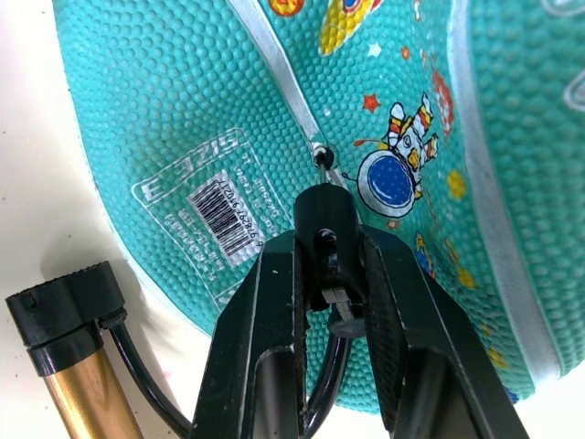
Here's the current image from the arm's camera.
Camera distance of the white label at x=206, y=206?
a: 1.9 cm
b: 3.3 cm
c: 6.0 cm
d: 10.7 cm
d: 10.7 cm
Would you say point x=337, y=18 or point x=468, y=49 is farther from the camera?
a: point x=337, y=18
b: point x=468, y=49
a: point x=337, y=18
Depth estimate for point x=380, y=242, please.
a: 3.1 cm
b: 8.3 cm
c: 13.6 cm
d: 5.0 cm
b: 8.3 cm
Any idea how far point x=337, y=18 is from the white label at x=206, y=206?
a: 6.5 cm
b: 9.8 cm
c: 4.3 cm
a: 6.5 cm
